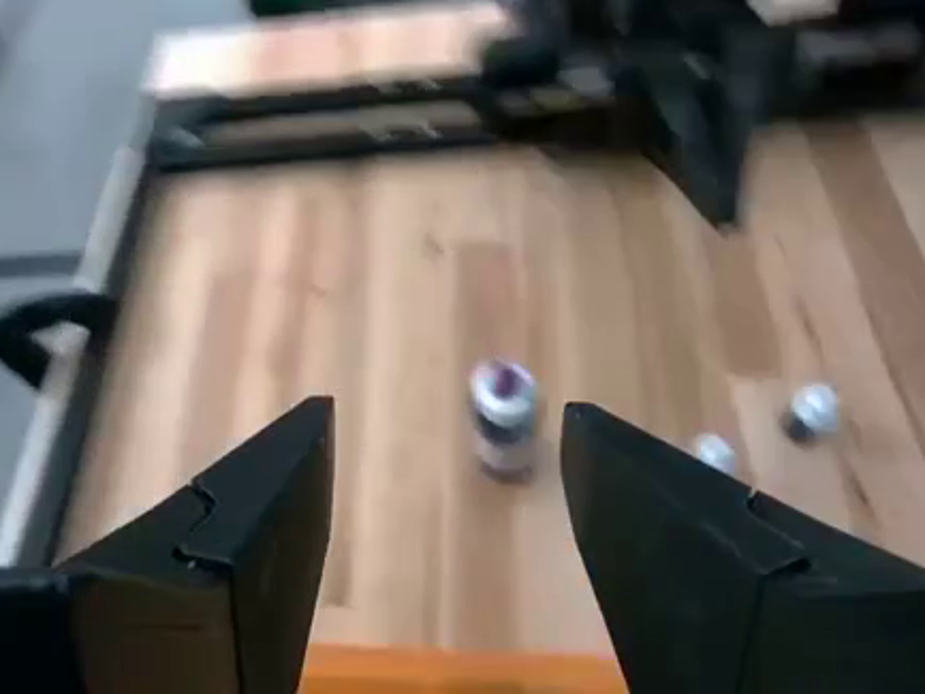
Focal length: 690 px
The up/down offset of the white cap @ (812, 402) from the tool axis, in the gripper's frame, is 4.4 inches down.
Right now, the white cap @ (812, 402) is 13.0 inches from the gripper tips.
